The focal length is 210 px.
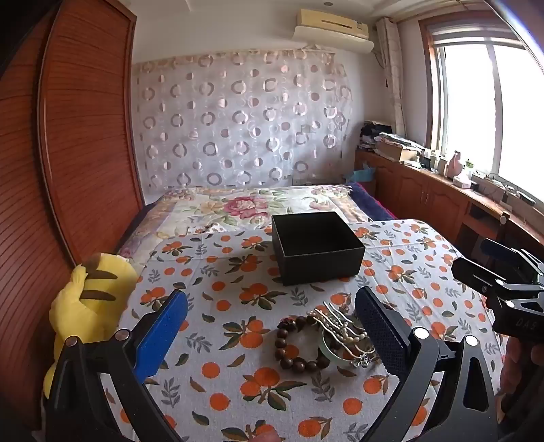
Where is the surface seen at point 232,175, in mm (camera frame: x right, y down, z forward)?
(-411, -595, 2133)

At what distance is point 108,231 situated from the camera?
0.797 meters

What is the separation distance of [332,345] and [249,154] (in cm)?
208.5

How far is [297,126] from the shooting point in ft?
6.456

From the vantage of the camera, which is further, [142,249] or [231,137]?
[231,137]

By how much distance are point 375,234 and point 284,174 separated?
1.897 m

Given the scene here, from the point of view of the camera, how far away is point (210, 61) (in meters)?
1.499

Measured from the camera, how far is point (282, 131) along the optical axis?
1987mm

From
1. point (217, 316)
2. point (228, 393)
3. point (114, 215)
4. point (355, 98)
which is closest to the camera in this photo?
point (228, 393)

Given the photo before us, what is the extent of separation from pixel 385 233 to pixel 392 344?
0.429 m

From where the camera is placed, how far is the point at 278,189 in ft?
4.789

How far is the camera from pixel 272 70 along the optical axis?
5.375 ft

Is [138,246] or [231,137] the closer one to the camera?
[138,246]

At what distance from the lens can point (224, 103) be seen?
1.756 meters

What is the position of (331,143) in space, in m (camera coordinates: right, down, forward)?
(0.654, -0.954, 2.075)

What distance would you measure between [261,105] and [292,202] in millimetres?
1229

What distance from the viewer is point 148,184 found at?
6.533 ft

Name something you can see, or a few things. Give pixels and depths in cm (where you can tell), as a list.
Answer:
- pearl hair comb [340,326]: 22.5 cm
- yellow striped plush toy [88,302]
- cluttered wooden counter [442,180]: 111.7 cm
- orange-print tablecloth [238,374]: 19.0 cm
- wooden wardrobe [68,153]
- floral cover [244,207]: 123.6 cm
